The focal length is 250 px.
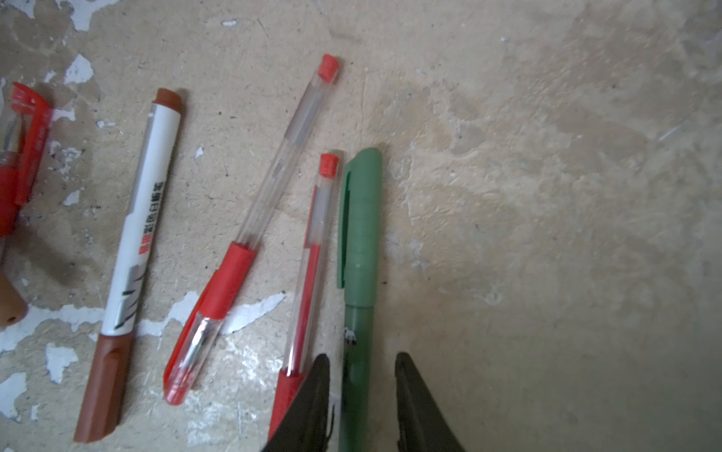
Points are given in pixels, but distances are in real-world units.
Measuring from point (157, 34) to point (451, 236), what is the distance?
0.539ft

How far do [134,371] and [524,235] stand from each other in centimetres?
17.8

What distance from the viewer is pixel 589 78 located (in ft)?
0.355

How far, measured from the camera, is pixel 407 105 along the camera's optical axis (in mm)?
112

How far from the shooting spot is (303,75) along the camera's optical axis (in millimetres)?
116

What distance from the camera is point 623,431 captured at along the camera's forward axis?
3.88 inches

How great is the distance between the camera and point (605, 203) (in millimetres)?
104

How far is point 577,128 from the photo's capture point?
107 millimetres

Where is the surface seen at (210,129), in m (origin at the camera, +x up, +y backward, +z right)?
(0.041, -0.117, -0.069)

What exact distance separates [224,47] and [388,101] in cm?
8.2

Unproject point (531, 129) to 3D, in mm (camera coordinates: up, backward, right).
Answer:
(38, -108, 74)

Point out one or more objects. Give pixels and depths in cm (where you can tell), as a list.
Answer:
- red-and-clear pen (313, 251)
- dark green pen (360, 234): 9.9 cm

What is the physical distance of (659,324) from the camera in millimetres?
100

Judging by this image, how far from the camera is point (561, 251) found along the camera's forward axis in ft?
0.342

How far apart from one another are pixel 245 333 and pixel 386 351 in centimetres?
6.1
